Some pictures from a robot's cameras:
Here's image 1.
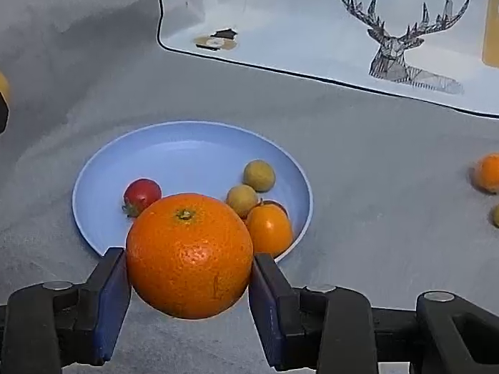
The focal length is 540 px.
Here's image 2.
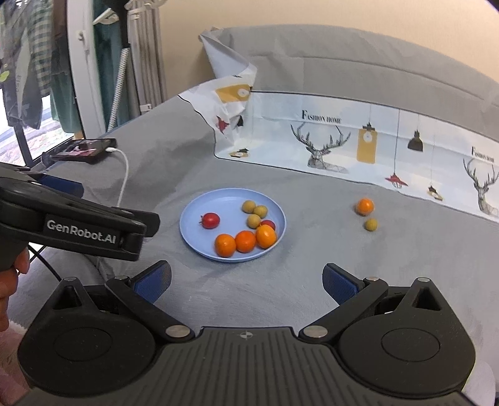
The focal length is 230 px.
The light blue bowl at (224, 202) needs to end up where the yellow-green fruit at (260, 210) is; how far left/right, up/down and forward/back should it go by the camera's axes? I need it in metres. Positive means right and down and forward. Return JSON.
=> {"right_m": 0.075, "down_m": 0.018, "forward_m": -0.036}
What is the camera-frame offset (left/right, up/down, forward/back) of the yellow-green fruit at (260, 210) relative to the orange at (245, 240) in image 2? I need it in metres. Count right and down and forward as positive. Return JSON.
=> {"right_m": 0.030, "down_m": -0.048, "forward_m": 0.074}
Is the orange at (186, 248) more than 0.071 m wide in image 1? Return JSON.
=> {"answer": false}
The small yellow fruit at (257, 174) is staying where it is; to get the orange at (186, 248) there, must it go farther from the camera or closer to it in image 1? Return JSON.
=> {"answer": "farther"}
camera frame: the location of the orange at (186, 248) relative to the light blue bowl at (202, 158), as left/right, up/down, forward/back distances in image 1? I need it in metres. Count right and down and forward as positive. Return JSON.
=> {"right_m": -0.011, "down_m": 0.008, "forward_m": -0.368}
